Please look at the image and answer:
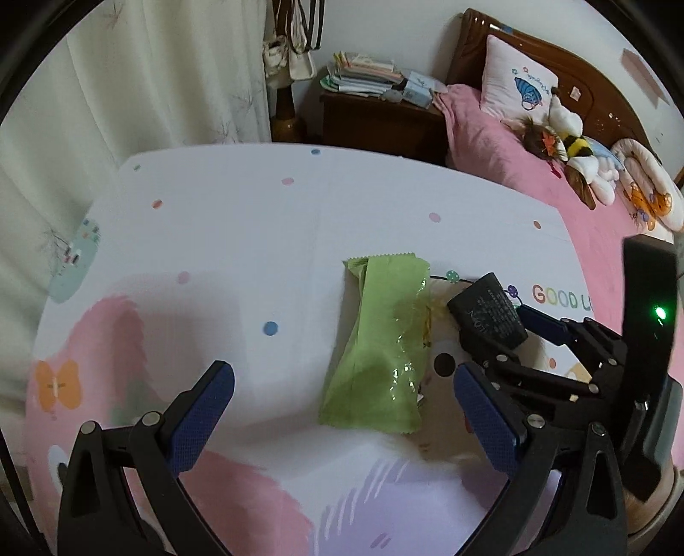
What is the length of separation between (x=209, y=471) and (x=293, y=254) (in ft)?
0.577

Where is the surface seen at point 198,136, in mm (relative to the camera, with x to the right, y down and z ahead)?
(-296, -313, 417)

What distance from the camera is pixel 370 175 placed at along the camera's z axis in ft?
0.839

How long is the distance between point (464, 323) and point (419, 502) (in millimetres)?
134

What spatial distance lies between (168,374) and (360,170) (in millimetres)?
258

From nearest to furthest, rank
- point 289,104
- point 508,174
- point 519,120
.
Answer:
point 508,174, point 519,120, point 289,104

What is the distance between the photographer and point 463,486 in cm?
13.4

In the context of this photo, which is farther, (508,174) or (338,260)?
(508,174)

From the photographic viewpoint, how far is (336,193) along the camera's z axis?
240 mm

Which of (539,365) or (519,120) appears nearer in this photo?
(539,365)

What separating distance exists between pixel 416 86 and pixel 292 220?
2.820ft

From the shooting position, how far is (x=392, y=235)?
0.222 meters

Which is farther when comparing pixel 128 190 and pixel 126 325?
pixel 128 190

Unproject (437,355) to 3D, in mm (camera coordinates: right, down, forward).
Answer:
(69, 48, 178)

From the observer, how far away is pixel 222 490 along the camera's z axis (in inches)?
4.88

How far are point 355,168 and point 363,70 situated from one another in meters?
0.745

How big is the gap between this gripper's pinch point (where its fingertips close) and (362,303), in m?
0.048

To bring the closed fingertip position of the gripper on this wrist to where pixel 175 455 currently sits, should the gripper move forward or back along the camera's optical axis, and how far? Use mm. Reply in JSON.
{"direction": "back", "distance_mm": 74}

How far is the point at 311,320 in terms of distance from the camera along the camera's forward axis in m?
0.184

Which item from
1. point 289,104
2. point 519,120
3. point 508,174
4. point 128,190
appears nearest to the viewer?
point 128,190

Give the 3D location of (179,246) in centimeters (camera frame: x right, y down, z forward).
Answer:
(-14.6, -3.8, 20.3)

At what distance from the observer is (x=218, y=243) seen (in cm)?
20.7

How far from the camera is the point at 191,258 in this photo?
19.9 centimetres

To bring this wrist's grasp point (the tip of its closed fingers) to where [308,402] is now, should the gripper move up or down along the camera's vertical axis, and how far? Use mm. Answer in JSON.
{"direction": "down", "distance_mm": 39}

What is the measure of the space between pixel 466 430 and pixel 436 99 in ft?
3.252

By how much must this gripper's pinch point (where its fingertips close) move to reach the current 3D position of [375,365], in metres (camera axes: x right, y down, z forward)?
(0.021, 0.012, 0.023)

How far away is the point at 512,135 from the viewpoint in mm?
632
